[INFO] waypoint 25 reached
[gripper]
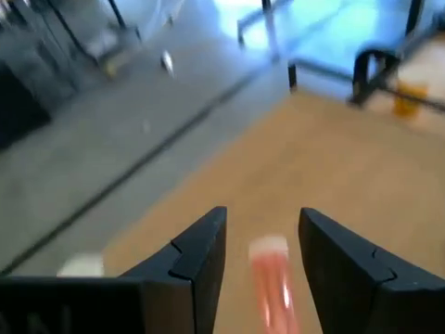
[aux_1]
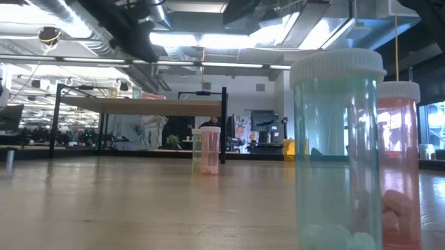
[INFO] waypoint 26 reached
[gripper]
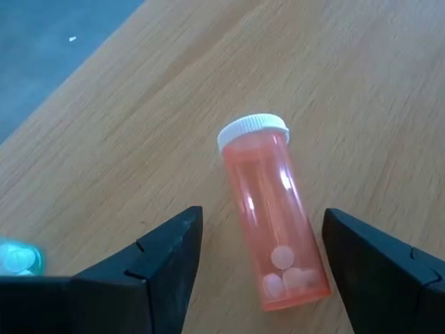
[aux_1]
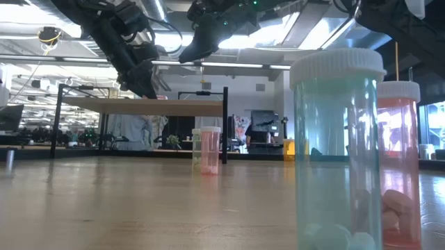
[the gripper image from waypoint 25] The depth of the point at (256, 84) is 7 feet.
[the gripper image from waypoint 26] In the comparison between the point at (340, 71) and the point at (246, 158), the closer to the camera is the point at (246, 158).
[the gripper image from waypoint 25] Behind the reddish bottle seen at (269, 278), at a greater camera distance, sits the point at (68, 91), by 8 feet.
